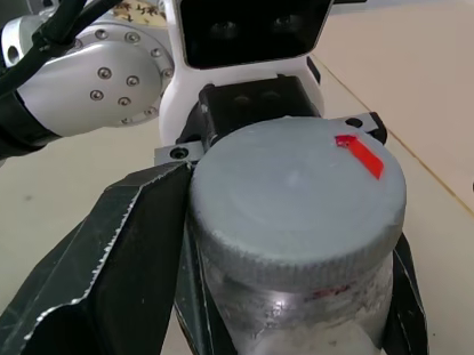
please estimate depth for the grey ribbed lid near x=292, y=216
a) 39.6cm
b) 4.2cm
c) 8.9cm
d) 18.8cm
c
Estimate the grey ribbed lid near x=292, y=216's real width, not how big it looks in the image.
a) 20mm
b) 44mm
b
